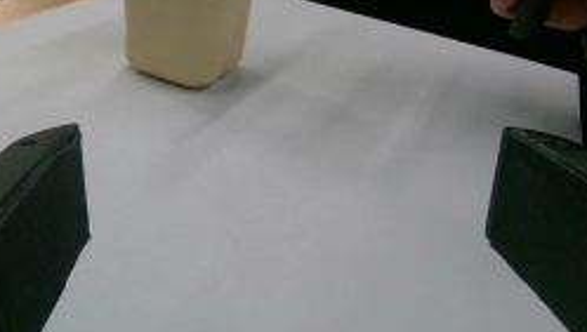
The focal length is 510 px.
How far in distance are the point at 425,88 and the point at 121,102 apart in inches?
10.66

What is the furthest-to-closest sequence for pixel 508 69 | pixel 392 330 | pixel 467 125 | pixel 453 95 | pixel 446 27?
pixel 446 27
pixel 508 69
pixel 453 95
pixel 467 125
pixel 392 330

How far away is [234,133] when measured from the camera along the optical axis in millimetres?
362

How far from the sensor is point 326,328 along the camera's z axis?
24.2 centimetres

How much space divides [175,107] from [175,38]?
0.052 meters

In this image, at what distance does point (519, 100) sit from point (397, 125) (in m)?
0.154

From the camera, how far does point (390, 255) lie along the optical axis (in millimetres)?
291

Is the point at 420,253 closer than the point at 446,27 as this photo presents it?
Yes

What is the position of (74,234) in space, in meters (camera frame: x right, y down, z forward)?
(-0.039, 0.012, 0.087)

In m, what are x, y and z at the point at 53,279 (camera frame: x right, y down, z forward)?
(-0.039, 0.018, 0.080)

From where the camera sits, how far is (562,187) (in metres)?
0.093

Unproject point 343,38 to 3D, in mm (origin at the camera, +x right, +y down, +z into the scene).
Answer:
(51, -135, 545)

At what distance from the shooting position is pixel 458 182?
364mm

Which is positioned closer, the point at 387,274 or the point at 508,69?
the point at 387,274

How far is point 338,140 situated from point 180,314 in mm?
191

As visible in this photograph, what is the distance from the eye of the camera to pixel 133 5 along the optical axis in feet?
1.220

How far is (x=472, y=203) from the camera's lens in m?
0.347

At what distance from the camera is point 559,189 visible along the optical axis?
0.094 meters

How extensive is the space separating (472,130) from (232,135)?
0.200 metres

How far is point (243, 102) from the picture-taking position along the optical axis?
15.73 inches

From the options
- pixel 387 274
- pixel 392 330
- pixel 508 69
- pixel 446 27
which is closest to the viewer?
pixel 392 330

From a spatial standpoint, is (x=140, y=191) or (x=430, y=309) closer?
(x=430, y=309)

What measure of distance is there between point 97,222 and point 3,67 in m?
0.198
